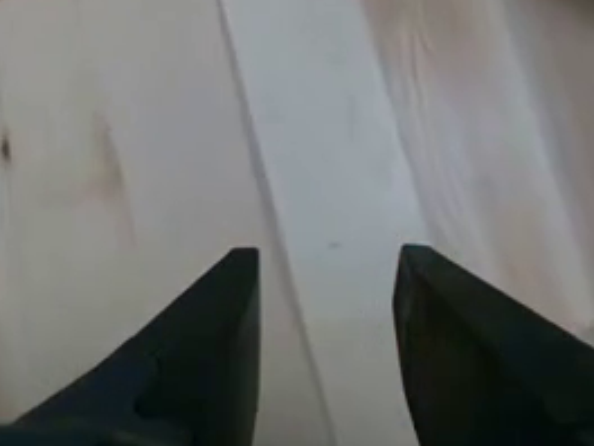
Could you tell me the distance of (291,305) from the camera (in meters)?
0.220

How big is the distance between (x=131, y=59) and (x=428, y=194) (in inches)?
3.95

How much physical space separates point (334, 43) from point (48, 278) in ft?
0.369

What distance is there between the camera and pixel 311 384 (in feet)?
0.718

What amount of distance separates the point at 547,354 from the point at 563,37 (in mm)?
180

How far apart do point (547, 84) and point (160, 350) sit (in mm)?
188

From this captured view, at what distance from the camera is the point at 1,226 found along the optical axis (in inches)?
8.52

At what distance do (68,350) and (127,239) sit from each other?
3.6cm

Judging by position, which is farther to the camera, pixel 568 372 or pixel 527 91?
pixel 527 91

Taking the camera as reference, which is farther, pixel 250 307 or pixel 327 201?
pixel 327 201

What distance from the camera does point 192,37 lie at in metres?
0.222

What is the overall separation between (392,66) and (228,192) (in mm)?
64

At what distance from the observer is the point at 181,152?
0.221m

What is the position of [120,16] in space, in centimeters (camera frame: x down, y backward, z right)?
(-6.4, -22.2, -5.5)

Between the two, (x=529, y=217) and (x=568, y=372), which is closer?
(x=568, y=372)

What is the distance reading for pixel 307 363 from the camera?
0.219 m

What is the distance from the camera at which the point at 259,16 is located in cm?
22.4

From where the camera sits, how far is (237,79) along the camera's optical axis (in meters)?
0.223

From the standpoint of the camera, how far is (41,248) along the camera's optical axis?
8.53 inches

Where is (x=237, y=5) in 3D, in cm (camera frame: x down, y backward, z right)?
(-6.8, -22.4, -1.9)

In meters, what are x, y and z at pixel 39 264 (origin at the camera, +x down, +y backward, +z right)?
(0.012, -0.216, -0.077)
